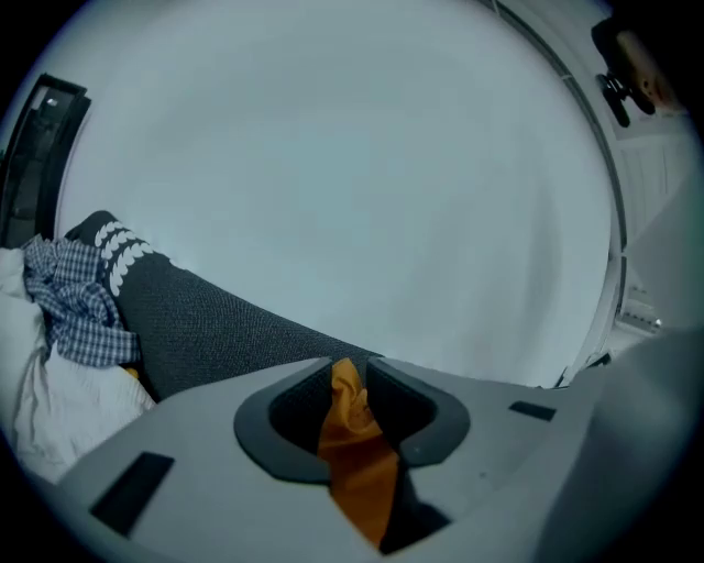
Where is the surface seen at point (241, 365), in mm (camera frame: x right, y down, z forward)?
(-131, 106, 166)

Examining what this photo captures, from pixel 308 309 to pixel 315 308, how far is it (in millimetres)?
10

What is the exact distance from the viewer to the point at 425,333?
0.896 feet

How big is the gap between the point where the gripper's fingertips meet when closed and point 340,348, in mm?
135

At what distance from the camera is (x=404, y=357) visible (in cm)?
27.6

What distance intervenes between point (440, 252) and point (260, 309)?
0.293 metres

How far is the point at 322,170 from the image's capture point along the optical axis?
211 millimetres

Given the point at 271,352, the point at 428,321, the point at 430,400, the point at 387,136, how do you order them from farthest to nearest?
1. the point at 428,321
2. the point at 387,136
3. the point at 271,352
4. the point at 430,400

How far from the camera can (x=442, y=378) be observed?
70mm

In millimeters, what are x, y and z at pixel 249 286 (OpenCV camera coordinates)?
(-152, 12, 228)

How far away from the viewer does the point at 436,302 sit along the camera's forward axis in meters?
0.265

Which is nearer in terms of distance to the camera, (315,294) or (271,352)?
(271,352)

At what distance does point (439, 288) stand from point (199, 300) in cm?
36.2

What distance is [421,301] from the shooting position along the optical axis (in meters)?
0.261

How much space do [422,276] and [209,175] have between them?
382mm

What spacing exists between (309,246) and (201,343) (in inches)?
7.54

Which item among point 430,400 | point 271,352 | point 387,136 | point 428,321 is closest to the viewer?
point 430,400

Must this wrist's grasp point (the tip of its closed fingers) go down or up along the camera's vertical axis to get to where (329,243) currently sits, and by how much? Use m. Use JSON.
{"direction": "up", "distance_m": 0.103}

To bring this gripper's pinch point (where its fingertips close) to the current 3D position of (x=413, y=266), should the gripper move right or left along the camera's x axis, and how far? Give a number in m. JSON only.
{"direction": "right", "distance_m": 0.090}

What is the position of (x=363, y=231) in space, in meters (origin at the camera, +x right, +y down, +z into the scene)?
(0.019, -0.068, 0.232)

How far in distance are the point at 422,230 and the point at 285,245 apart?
0.681 ft

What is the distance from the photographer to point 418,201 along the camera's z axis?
9.11 inches

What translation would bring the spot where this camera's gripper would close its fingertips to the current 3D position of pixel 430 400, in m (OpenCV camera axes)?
(0.025, -0.003, -0.054)

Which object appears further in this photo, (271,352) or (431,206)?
(431,206)

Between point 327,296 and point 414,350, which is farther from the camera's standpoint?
point 414,350

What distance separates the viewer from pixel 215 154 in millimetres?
184

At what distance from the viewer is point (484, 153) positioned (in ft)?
0.730
